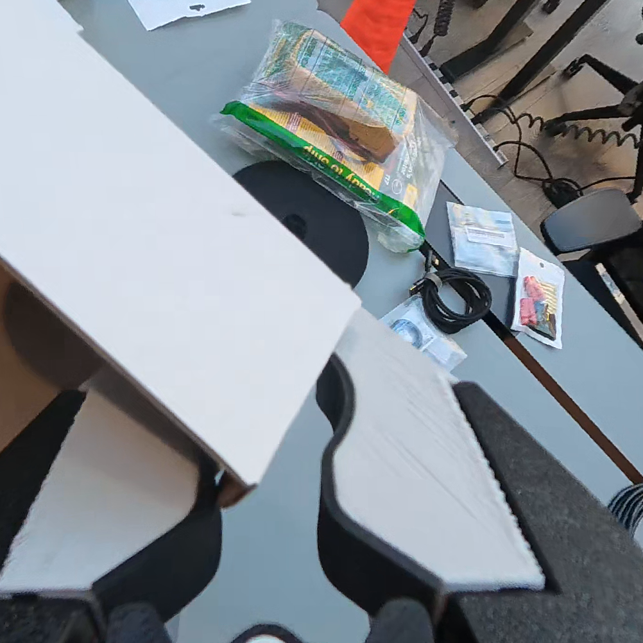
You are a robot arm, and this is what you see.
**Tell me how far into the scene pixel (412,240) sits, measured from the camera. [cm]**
64.5 centimetres, roughly.

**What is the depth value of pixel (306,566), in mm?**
Somewhere near 491 millimetres.

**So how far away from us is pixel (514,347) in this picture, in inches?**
It's 27.2 inches away.

